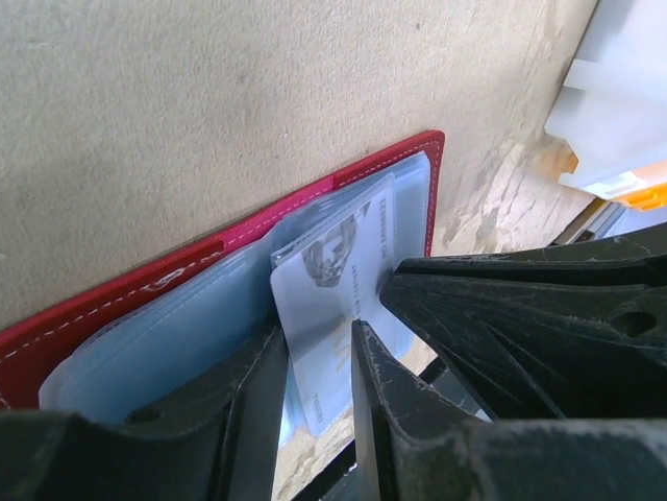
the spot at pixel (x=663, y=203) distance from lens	42 centimetres
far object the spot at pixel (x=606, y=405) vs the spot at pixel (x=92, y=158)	The spot at pixel (x=606, y=405)
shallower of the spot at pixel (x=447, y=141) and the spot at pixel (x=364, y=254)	The spot at pixel (x=364, y=254)
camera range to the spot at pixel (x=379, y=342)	12 centimetres
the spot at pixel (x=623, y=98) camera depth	23 centimetres
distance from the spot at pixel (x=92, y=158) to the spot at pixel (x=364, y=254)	9 centimetres
